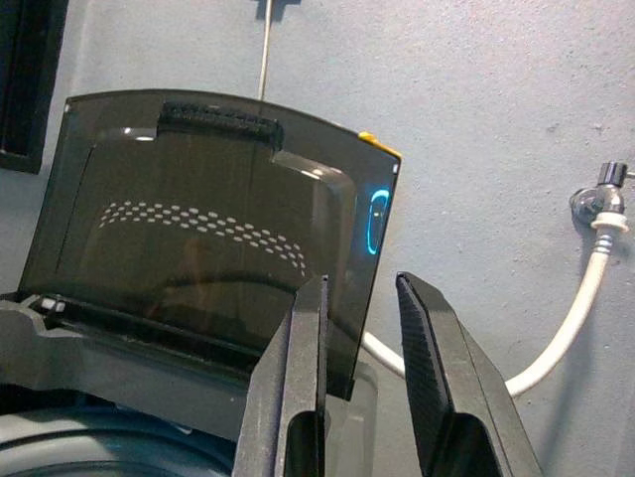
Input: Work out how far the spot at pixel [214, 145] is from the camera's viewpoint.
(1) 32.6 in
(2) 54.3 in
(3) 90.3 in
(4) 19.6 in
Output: (4)
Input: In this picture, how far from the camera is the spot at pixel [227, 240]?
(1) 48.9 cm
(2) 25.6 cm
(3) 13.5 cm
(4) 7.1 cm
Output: (1)
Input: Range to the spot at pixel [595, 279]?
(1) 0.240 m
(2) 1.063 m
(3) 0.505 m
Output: (3)
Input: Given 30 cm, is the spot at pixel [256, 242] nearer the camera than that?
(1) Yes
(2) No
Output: (2)
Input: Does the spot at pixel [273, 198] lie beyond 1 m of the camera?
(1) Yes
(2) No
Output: (2)
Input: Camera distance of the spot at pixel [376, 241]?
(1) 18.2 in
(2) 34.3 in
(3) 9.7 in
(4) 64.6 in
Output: (1)
